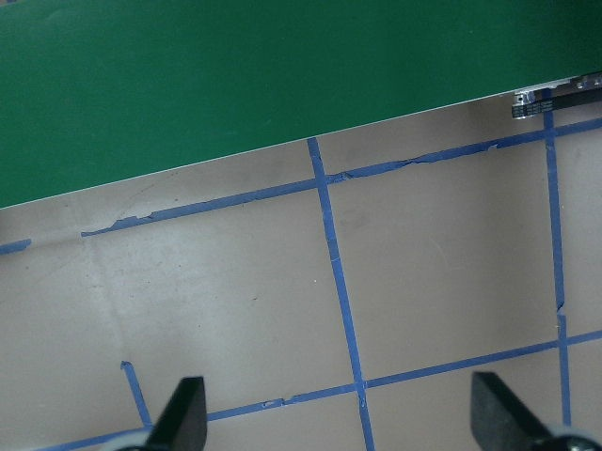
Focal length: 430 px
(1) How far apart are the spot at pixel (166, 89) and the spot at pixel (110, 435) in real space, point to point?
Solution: 15.6 inches
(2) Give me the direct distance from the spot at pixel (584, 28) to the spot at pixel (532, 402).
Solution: 16.1 inches
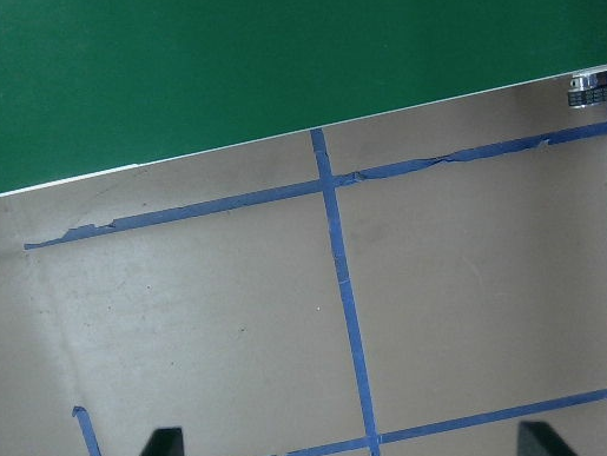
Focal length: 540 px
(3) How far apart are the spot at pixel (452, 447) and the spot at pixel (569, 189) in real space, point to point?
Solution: 10.0 inches
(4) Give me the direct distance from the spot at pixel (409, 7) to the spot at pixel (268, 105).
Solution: 4.3 inches
